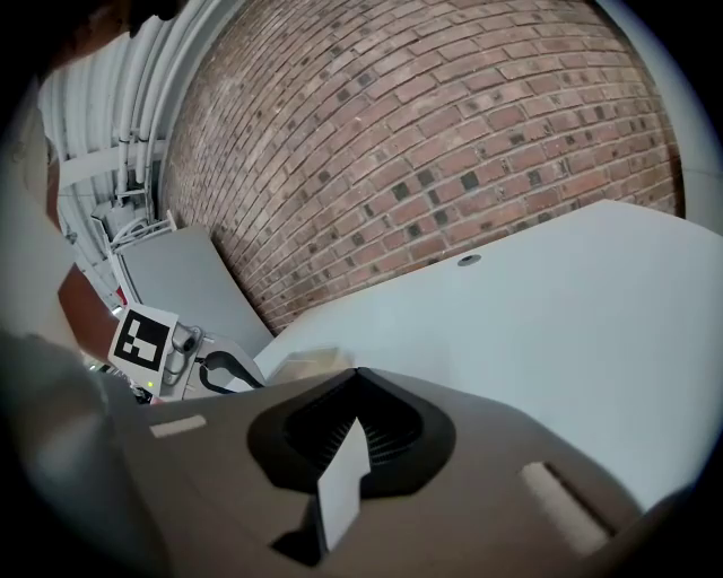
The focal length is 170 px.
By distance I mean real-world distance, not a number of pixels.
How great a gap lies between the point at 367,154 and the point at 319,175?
0.571 ft

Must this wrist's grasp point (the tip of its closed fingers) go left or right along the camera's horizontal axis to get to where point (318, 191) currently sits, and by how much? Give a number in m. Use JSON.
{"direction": "left", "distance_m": 0.136}

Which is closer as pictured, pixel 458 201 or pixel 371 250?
pixel 458 201

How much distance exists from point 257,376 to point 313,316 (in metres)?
0.466

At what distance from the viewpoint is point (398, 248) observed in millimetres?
515

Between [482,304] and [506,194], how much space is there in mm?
341

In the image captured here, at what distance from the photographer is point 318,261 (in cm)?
65.4

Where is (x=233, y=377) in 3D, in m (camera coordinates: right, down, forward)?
(-0.638, 0.460, 0.676)

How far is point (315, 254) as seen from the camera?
0.642 m

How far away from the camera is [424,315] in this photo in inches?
11.58

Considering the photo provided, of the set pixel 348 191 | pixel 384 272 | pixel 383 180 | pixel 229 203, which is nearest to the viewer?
pixel 383 180

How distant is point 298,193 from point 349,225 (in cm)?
22.7

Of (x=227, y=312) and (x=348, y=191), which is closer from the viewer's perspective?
(x=348, y=191)

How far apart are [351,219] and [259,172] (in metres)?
0.459

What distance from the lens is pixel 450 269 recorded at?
0.391 m

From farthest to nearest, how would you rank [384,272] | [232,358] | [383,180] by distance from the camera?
[384,272] → [383,180] → [232,358]

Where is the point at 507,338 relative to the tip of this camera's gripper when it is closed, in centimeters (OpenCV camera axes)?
(17.7, 0.8, 5.1)

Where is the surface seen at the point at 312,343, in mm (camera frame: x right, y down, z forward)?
(-131, 156, 437)

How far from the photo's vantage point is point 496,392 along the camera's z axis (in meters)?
0.118

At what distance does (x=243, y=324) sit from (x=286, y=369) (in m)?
0.764

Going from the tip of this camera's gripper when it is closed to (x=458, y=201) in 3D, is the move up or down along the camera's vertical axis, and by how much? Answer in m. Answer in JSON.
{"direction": "up", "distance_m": 0.277}

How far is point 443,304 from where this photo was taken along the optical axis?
11.37 inches

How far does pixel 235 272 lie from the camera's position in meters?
0.933

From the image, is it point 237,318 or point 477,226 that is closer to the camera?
point 477,226

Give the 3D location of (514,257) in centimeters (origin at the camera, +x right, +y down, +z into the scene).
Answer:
(30.6, -5.5, 27.0)

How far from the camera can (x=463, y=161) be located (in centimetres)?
33.9

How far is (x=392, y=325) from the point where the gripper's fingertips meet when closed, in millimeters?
226
